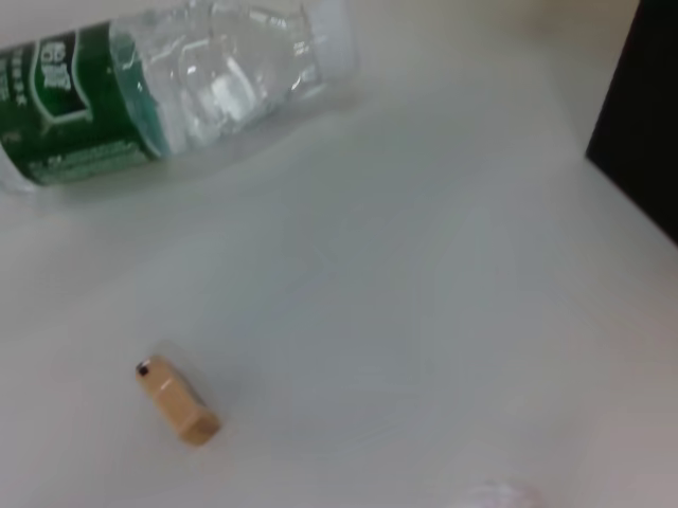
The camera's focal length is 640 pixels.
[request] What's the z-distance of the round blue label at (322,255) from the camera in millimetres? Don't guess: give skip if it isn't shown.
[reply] skip
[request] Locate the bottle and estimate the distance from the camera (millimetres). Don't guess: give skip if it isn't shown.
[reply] (171,79), 262mm
